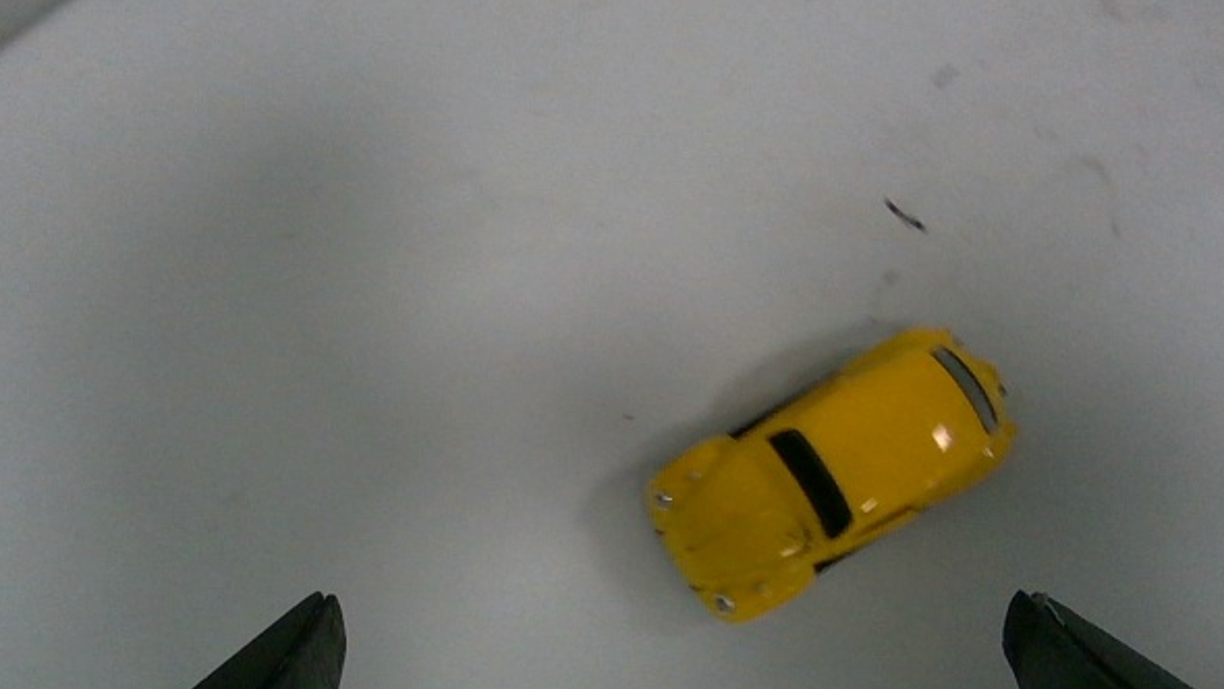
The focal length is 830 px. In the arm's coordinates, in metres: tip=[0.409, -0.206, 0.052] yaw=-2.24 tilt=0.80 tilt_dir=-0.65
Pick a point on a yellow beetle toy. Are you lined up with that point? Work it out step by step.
Yellow beetle toy: pixel (832, 474)
Spot straight below the gripper: (621, 633)
Error right in the picture ≈ 0.049 m
Error up in the picture ≈ 0.036 m
Picture right, in the arm's axes = (cos(yaw), sin(yaw)) = (cos(-2.24), sin(-2.24)) = (-0.620, -0.784)
Picture up, in the arm's axes = (-sin(yaw), cos(yaw)) = (0.784, -0.620)
Move = error right * picture right + error up * picture up = 0.049 * (-0.620, -0.784) + 0.036 * (0.784, -0.620) = (-0.002, -0.061) m
Goal = tip + move = (0.409, -0.206) + (-0.002, -0.061) = (0.407, -0.267) m
Distance to move = sqrt((-0.002)^2 + (-0.061)^2) = 0.061 m
Lined up (within 0.02 m)? 0.061 >= 0.02, so no
